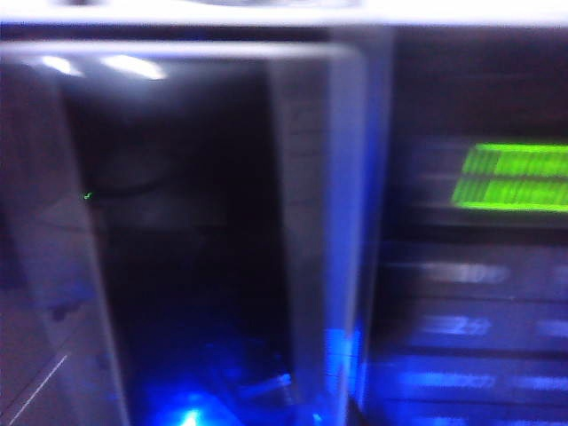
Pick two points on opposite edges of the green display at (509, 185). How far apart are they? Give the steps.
Actual span ≈ 1.4 cm
Edges: (509, 210), (510, 143)
Span in the image = sqrt((510 - 509)^2 + (210 - 143)^2) = 67 px
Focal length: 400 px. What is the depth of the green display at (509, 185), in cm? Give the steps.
Distance = focal length * actual span / span in the image = 400 * 1.4 / 67 = 8.4 cm
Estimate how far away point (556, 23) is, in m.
0.074
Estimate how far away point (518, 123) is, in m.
0.080
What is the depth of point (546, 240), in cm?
8.8
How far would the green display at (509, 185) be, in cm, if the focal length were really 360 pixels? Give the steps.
Distance = focal length * actual span / span in the image = 360 * 1.4 / 67 = 7.5 cm
